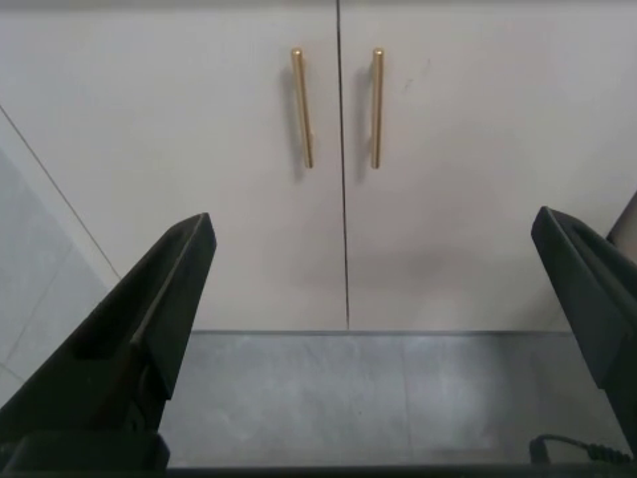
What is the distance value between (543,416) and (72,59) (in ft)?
3.11

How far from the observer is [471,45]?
0.41 m

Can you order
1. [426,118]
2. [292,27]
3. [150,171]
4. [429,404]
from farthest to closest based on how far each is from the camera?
[429,404]
[150,171]
[426,118]
[292,27]

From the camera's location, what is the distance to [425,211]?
0.59 meters

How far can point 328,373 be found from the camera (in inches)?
35.59

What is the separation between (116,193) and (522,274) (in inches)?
24.72

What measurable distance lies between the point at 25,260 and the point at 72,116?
0.735 feet

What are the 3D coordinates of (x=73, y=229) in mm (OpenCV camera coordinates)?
(-366, -15, 660)

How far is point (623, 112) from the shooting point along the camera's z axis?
454mm

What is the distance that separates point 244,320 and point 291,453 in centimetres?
26.7

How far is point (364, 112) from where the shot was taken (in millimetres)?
475

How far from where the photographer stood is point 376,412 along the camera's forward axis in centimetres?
84.6

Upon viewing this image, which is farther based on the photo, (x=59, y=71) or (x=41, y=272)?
(x=41, y=272)

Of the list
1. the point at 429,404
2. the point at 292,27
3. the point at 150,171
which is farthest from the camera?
the point at 429,404

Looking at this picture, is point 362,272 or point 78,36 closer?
point 78,36

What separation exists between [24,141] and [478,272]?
2.173 ft

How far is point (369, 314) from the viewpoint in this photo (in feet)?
2.63

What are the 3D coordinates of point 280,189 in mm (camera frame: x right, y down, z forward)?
(-49, -66, 572)

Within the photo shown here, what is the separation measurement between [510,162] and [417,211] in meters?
0.14

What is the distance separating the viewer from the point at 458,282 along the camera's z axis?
71.0 cm

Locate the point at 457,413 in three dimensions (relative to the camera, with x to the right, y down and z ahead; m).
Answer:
(0.275, 0.346, 0.827)

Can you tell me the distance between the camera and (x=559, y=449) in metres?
0.61
